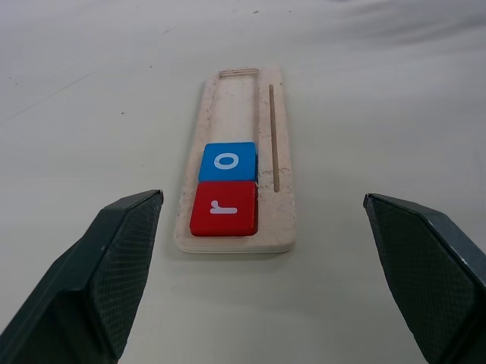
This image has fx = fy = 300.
Determine whether the blue tile is narrower than 2 inches.
Yes
what is distance of the blue tile to the camera
Report lengths in inches.
Its depth is about 6.9 inches.
